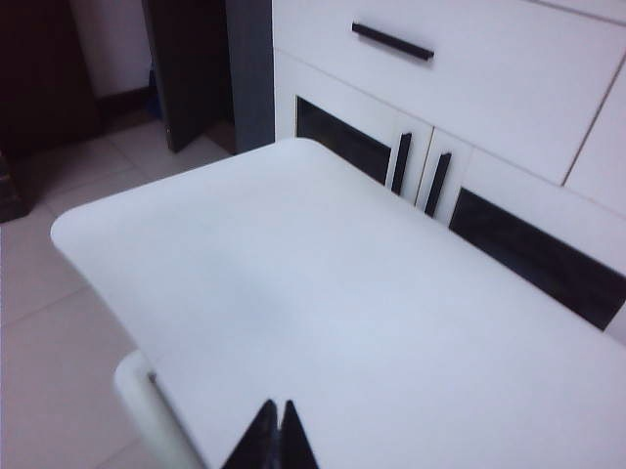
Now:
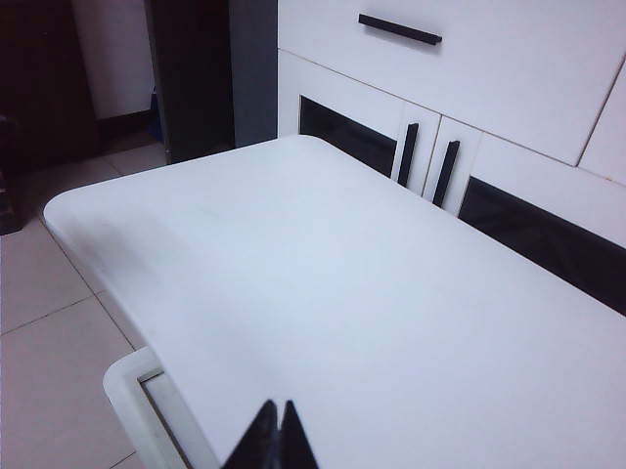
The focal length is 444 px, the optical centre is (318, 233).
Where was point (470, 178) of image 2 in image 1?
[461, 189]
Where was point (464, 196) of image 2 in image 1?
[455, 206]
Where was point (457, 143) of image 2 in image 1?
[448, 155]
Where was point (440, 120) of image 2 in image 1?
[432, 132]
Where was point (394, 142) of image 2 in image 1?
[388, 149]
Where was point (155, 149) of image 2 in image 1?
[154, 128]
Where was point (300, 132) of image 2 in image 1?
[297, 133]
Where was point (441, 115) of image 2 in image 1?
[433, 127]
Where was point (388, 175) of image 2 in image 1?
[383, 182]
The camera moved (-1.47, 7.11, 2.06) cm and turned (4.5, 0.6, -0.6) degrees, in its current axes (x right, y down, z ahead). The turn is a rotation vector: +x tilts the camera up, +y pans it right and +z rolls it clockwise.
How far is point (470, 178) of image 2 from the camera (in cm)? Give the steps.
Same point in image 1: (461, 189)
Lens distortion: small
Without the rotation = (461, 189) rotated by (-4.5, -0.6, 0.6) degrees = (456, 226)
Shift in y = 226 - 178 = 48 px
Pixels from centre = 226 - 233 = -7 px
Depth = (focal length × move down - pixels from centre × move ahead) / shift = (444 × 7.11 - (-7) × 2.06) / 48 = (3156.84 - (-14.42)) / 48 = 3171.26 / 48 = 66.1 cm
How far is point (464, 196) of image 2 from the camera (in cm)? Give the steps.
Same point in image 1: (455, 206)
Lens distortion: small
Without the rotation = (455, 206) rotated by (-4.5, -0.6, 0.6) degrees = (450, 242)
Shift in y = 242 - 196 = 46 px
Pixels from centre = 242 - 233 = 9 px
Depth = (focal length × move down - pixels from centre × move ahead) / shift = (444 × 7.11 - 9 × 2.06) / 46 = (3156.84 - 18.54) / 46 = 3138.3 / 46 = 68.2 cm
